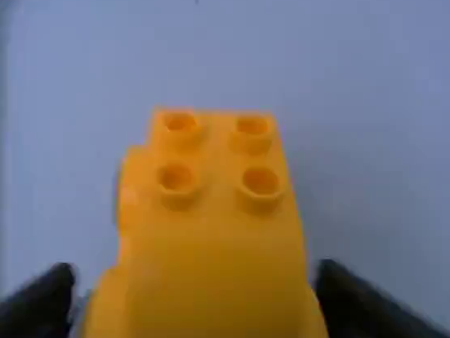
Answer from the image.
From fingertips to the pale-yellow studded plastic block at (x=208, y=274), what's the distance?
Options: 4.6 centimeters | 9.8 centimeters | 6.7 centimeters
4.6 centimeters

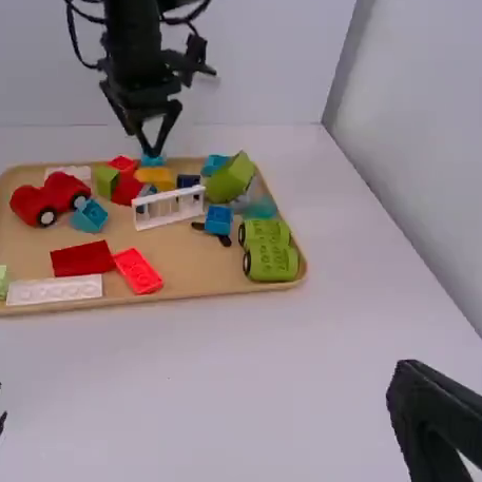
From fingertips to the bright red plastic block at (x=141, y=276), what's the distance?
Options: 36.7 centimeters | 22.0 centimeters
36.7 centimeters

